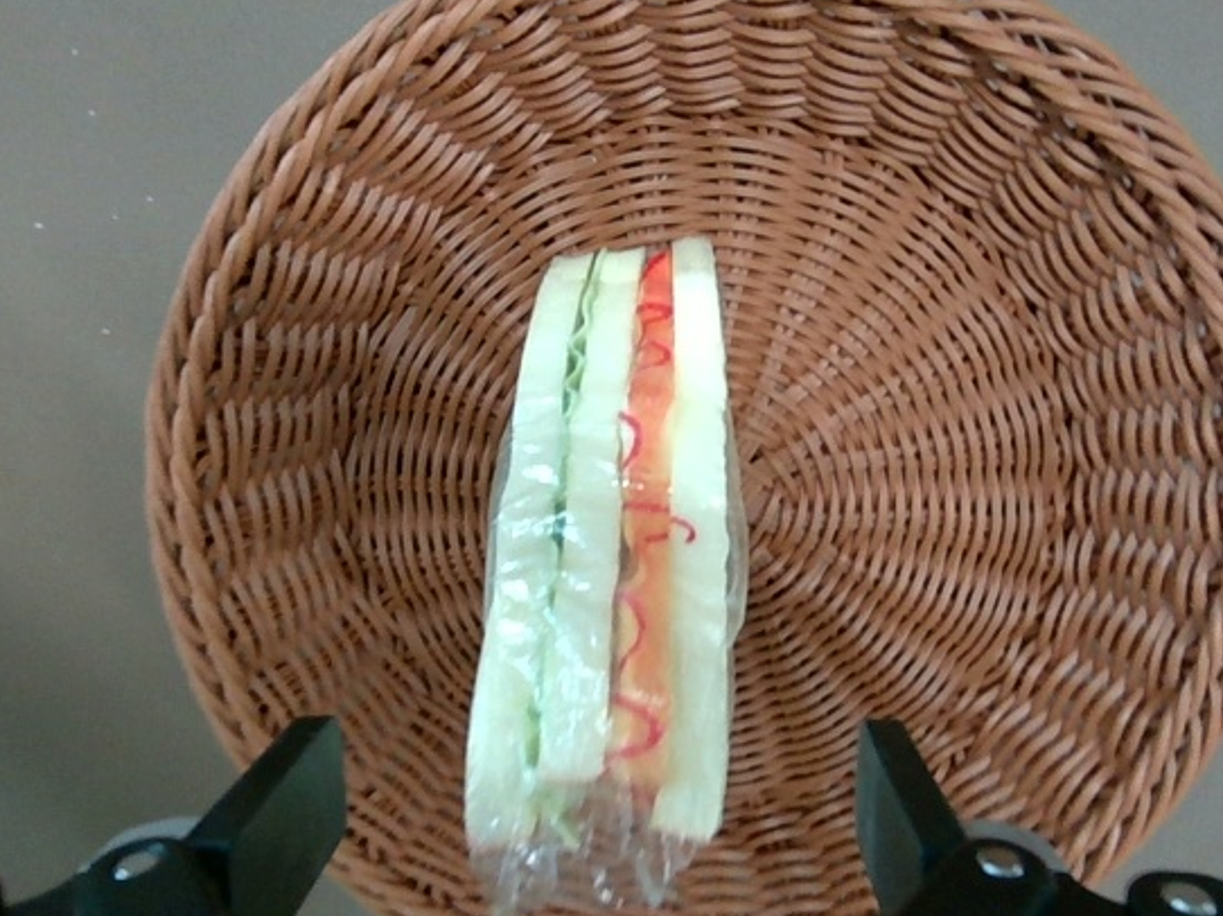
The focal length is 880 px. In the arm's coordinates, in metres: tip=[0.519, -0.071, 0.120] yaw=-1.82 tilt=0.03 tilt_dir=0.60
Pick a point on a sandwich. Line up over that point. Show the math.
Sandwich: pixel (610, 576)
Where the gripper would land: (606, 731)
Error right in the picture ≈ -0.001 m
Error up in the picture ≈ 0.024 m
Picture right, in the arm's axes = (cos(yaw), sin(yaw)) = (cos(-1.82), sin(-1.82)) = (-0.247, -0.969)
Picture up, in the arm's axes = (-sin(yaw), cos(yaw)) = (0.969, -0.247)
Move = error right × picture right + error up × picture up = -0.001 × (-0.247, -0.969) + 0.024 × (0.969, -0.247) = (0.024, -0.005) m
Goal = tip + move = (0.519, -0.071) + (0.024, -0.005) = (0.543, -0.076) m
Distance to move = √(0.024² + (-0.005)²) = 0.025 m
Lined up to begin with (within 0.02 m)? 0.025 ≥ 0.02, so no
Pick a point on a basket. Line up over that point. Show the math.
Basket: pixel (1027, 350)
Where the gripper would land: (606, 731)
Error right in the picture ≈ 0.115 m
Error up in the picture ≈ 0.065 m
Picture right, in the arm's axes = (cos(yaw), sin(yaw)) = (cos(-1.82), sin(-1.82)) = (-0.247, -0.969)
Picture up, in the arm's axes = (-sin(yaw), cos(yaw)) = (0.969, -0.247)
Move = error right × picture right + error up × picture up = 0.115 × (-0.247, -0.969) + 0.065 × (0.969, -0.247) = (0.035, -0.127) m
Goal = tip + move = (0.519, -0.071) + (0.035, -0.127) = (0.554, -0.198) m
Distance to move = √(0.035² + (-0.127)²) = 0.132 m
Lined up to begin with (within 0.02 m)? 0.132 ≥ 0.02, so no
